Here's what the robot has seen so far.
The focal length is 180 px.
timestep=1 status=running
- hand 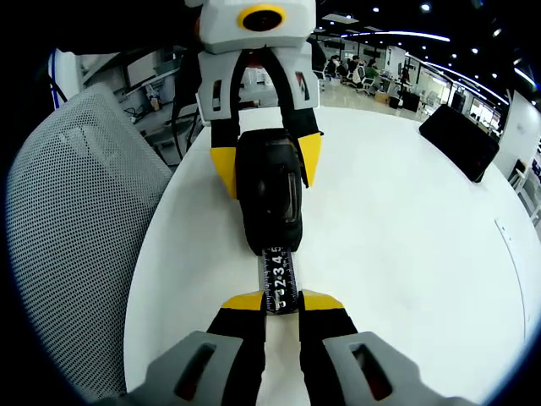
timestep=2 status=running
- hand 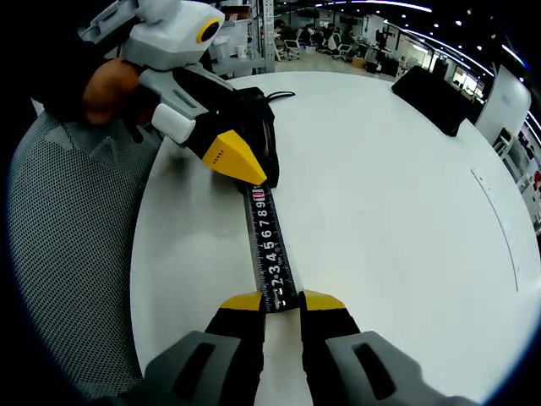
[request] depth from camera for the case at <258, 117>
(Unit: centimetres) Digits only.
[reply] 12.7
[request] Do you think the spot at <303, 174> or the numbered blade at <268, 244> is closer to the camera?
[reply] numbered blade at <268, 244>
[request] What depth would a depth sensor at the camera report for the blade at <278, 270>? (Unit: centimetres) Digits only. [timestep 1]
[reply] 12.7
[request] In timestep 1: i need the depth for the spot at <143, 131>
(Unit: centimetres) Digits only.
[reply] 84.8
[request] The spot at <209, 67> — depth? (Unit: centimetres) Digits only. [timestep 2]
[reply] 65.8
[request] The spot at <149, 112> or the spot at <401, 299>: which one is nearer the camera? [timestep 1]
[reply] spot at <401, 299>
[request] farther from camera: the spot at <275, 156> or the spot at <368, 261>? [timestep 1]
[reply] spot at <368, 261>
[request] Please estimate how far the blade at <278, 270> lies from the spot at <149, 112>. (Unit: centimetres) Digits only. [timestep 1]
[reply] 146.5
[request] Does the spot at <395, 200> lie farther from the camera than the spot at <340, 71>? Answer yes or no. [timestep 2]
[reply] No.
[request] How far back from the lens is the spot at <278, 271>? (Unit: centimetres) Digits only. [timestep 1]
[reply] 12.7
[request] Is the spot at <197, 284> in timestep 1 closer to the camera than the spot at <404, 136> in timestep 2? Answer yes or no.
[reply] Yes.
